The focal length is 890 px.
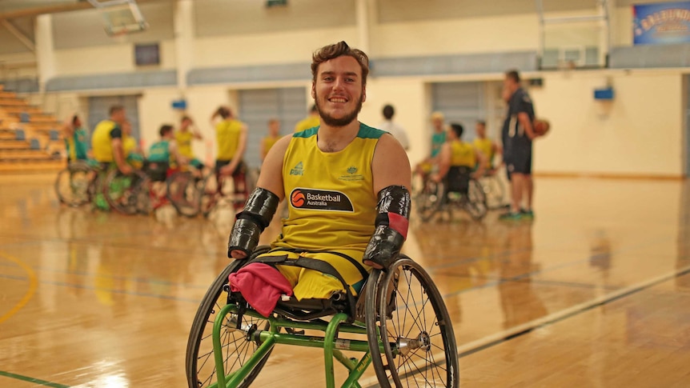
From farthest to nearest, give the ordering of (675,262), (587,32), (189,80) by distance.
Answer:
1. (189,80)
2. (587,32)
3. (675,262)

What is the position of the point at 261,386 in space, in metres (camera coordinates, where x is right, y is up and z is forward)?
(-0.35, -0.80, 3.71)

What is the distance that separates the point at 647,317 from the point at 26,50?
23.9 metres

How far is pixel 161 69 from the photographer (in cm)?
2336

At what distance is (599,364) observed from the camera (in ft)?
13.1

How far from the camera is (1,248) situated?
27.8 ft

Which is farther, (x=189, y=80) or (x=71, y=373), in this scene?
(x=189, y=80)

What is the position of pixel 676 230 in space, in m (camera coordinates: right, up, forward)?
(3.36, -0.37, 9.02)

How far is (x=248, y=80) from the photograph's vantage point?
2167 cm

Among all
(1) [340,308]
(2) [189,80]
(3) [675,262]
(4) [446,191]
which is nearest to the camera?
(1) [340,308]

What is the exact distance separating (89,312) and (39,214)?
7.02 m

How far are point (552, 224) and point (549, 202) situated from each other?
8.89 ft

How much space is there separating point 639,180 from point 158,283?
1245 cm

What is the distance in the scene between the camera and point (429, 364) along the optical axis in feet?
13.1

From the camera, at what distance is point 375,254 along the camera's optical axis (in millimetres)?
2910

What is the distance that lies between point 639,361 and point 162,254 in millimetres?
4822

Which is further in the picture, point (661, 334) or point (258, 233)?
point (661, 334)

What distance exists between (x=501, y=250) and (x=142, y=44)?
57.9 feet

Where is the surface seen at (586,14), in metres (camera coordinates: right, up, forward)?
(4.68, 3.50, 17.30)

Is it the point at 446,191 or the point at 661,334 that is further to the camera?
the point at 446,191

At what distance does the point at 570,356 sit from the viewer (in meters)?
4.12

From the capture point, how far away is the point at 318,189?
319cm

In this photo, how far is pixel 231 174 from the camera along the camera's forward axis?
10992mm
